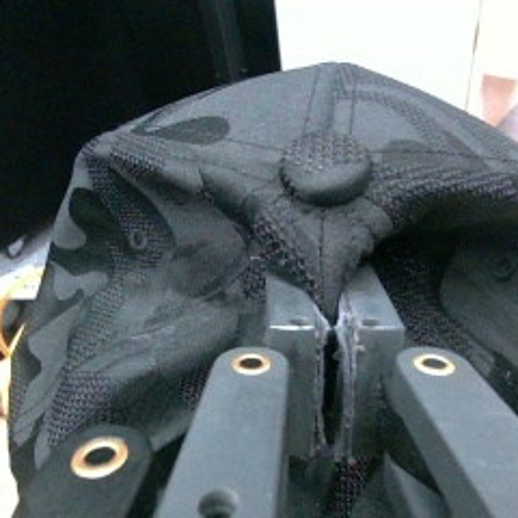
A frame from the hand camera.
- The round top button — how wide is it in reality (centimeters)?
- 1.9 cm
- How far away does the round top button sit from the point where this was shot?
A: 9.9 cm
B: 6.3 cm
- A
